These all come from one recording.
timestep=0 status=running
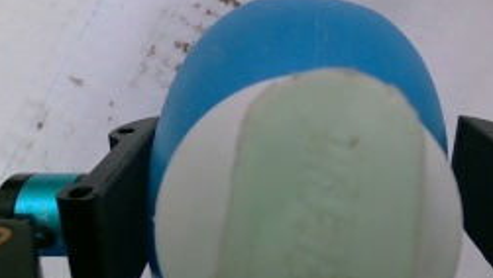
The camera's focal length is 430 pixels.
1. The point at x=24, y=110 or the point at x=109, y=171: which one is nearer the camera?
The point at x=109, y=171
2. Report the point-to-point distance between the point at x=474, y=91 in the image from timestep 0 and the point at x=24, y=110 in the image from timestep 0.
250 mm
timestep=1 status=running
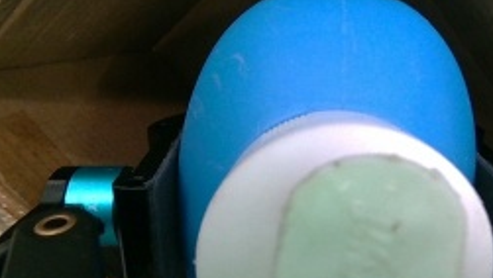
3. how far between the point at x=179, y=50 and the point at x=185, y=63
8 mm
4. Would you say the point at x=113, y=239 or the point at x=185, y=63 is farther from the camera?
The point at x=185, y=63
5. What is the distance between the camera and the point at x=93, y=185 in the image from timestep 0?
80 mm
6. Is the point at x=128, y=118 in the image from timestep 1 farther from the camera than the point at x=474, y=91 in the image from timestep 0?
No
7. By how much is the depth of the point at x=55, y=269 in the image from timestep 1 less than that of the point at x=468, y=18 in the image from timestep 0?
164 mm
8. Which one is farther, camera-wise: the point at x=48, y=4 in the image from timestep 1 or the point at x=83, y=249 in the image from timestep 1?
The point at x=48, y=4 in the image from timestep 1
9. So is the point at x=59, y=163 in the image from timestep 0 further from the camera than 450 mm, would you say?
No
